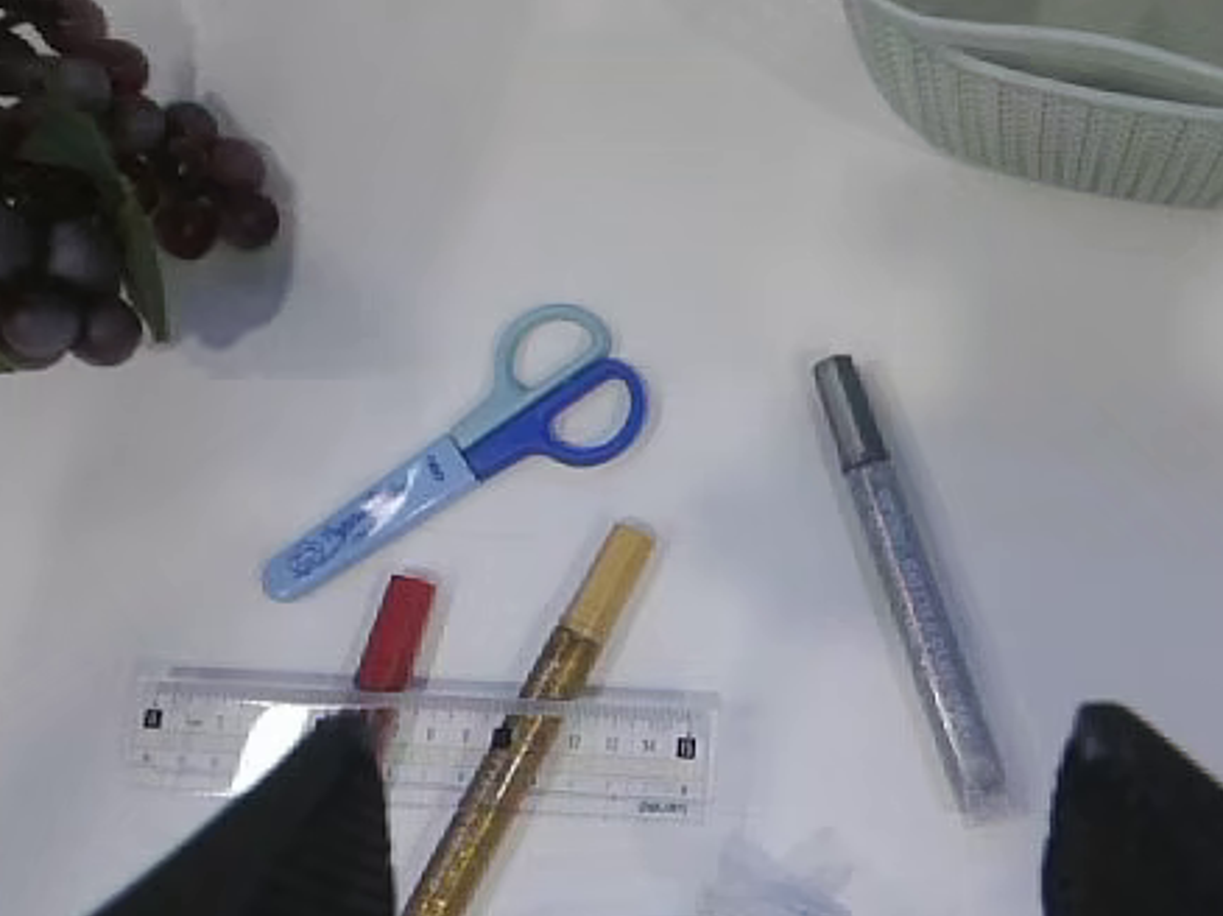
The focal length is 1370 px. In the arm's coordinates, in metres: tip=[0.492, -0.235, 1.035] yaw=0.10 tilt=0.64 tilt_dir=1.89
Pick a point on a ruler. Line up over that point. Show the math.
Ruler: pixel (425, 738)
Going straight down, the gripper lands at: (842, 736)
Offset right in the image ≈ -0.113 m
Offset up in the image ≈ 0.000 m
Image right, in the arm's axes = (cos(yaw), sin(yaw)) = (cos(0.10), sin(0.10)) = (0.995, 0.100)
Image up, in the arm's axes = (-sin(yaw), cos(yaw)) = (-0.100, 0.995)
Move = offset right * image right + offset up * image up = -0.113 * (0.995, 0.100) + 0.000 * (-0.100, 0.995) = (-0.112, -0.011) m
Target = tip + move = (0.492, -0.235) + (-0.112, -0.011) = (0.380, -0.246) m
Length of the move = sqrt((-0.112)^2 + (-0.011)^2) = 0.113 m
Lined up before moving (within 0.02 m)? 0.113 >= 0.02, so no
